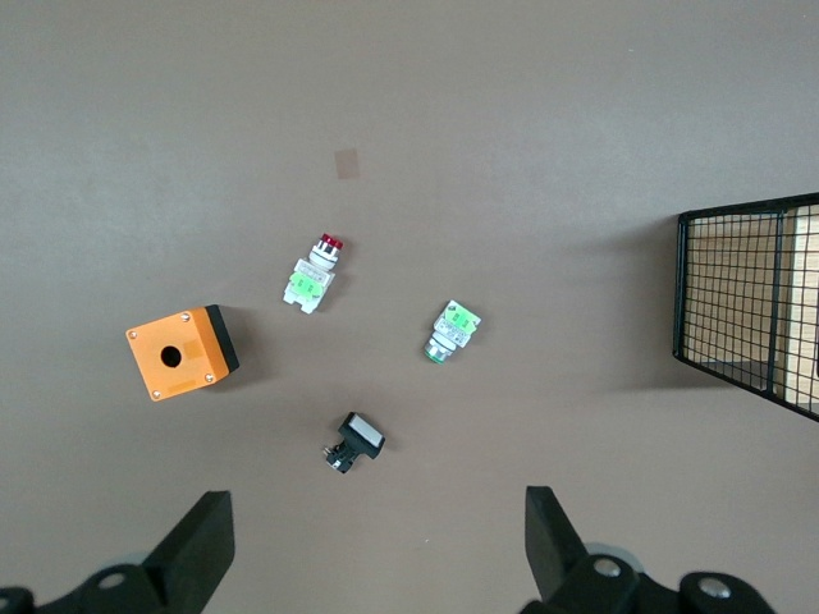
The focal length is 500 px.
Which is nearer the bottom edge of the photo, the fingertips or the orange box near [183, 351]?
the fingertips
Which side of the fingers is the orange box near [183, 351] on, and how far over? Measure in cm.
left 21.7 cm
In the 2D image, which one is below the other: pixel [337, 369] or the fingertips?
the fingertips
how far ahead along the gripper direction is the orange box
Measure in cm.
about 32.4 cm
